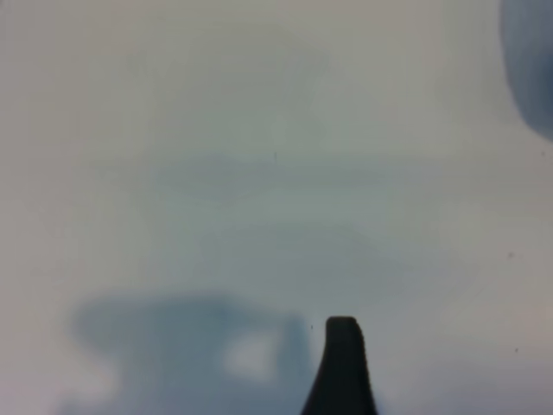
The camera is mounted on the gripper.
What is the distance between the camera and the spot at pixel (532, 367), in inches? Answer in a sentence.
Looking through the camera, the spot at pixel (532, 367) is about 7.4 inches away.

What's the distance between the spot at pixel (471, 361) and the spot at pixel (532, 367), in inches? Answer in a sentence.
The distance of the spot at pixel (471, 361) from the spot at pixel (532, 367) is about 1.0 inches.

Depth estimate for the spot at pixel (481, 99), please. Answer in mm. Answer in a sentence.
In camera coordinates, the spot at pixel (481, 99) has a depth of 268 millimetres.

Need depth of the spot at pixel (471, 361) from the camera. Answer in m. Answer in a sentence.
Relative to the camera, the spot at pixel (471, 361) sits at a depth of 0.191 metres.

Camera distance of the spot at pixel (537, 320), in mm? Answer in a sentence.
The camera is separated from the spot at pixel (537, 320) by 199 millimetres.

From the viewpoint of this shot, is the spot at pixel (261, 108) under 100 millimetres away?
no

